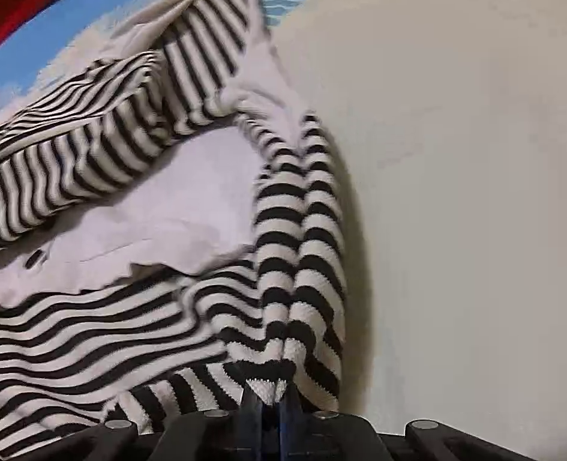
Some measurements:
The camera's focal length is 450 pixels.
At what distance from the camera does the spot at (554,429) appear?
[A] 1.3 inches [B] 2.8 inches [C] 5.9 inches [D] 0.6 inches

C

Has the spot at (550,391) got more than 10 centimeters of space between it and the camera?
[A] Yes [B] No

A

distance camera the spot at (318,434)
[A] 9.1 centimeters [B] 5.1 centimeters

A

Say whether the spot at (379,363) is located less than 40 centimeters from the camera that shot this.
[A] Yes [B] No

A

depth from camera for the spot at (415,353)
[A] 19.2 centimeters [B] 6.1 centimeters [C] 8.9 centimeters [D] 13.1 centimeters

A

